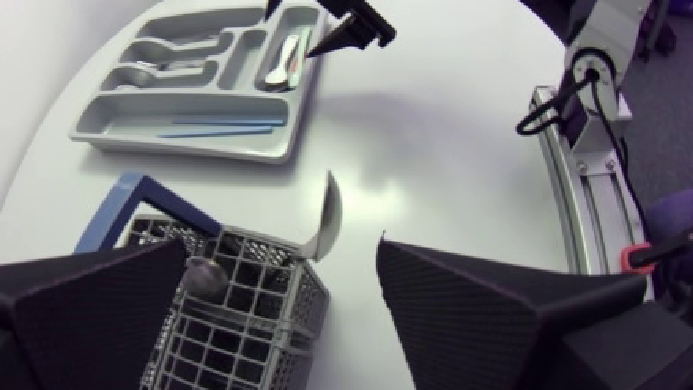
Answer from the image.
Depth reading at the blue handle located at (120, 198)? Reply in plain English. Roughly 0.15 meters from the viewpoint.
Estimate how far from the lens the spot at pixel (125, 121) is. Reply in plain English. I'd say 0.48 meters.
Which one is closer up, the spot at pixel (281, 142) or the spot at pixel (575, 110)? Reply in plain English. The spot at pixel (575, 110) is closer to the camera.
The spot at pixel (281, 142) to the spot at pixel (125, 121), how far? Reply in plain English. About 0.30 meters.
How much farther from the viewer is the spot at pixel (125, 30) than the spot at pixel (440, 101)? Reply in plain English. 0.23 meters.
